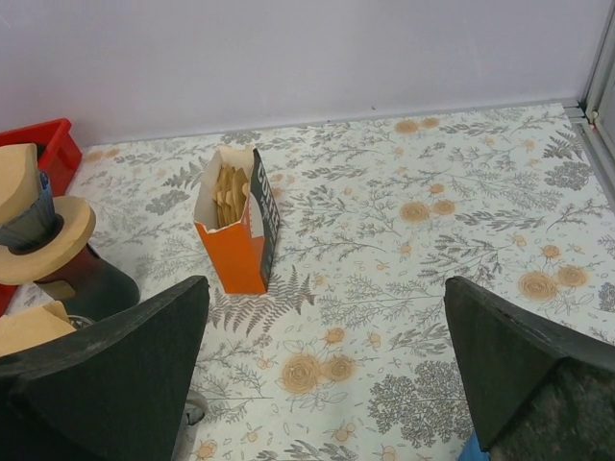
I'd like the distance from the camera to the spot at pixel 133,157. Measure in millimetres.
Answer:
Depth: 814 millimetres.
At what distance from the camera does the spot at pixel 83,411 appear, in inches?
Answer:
Estimated at 3.0 inches.
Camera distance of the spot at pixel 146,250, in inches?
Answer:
The spot at pixel 146,250 sits about 24.6 inches away.
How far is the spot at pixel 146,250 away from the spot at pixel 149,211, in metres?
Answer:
Approximately 0.087 metres.
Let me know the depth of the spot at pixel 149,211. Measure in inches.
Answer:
It's about 27.0 inches away.
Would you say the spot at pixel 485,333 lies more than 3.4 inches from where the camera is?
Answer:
yes
